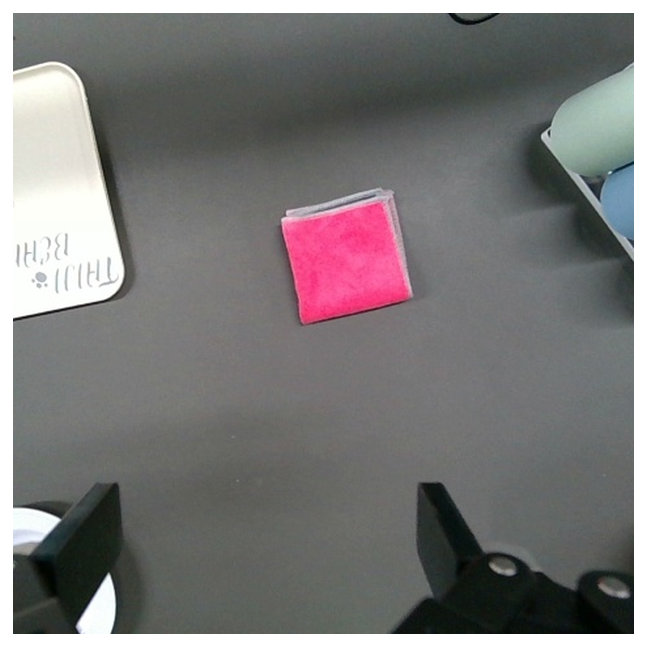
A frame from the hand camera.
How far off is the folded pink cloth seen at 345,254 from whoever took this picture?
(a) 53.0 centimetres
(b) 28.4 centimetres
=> a
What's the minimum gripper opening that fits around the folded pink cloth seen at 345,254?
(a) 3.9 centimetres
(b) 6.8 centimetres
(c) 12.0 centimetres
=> c
